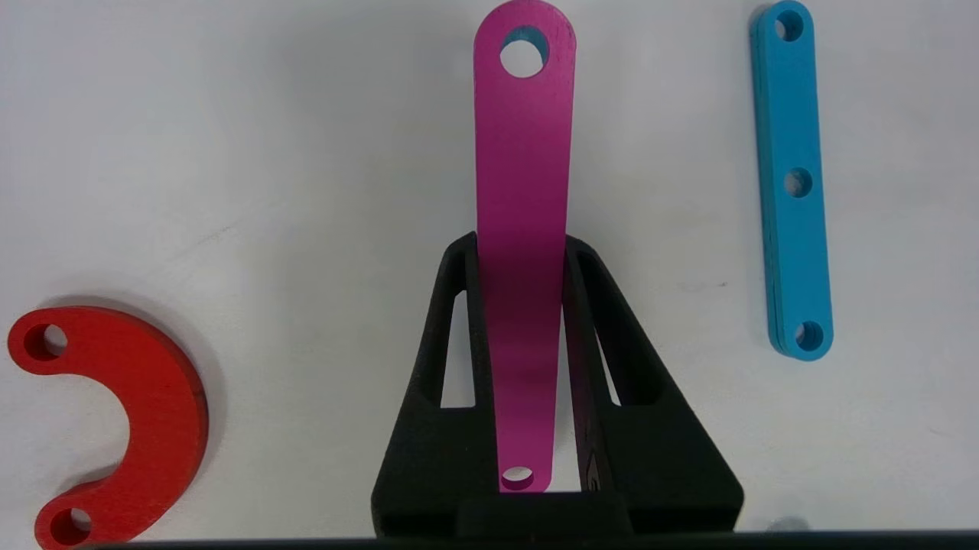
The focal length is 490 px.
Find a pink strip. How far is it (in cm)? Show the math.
Position in the image: (525, 152)
Edge pixels: (477, 246), (565, 246)
Size in the image = 565 - 477 = 88 px
Actual size ≈ 2.1 cm
Distance = focal length × actual size / size in the image = 490 × 2.1 / 88 = 11.7 cm
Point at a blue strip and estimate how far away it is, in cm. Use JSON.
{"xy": [796, 184], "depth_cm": 16.2}
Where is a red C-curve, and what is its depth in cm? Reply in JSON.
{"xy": [144, 405], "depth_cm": 13.6}
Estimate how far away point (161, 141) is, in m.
0.144
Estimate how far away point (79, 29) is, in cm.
14.2
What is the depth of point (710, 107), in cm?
16.4
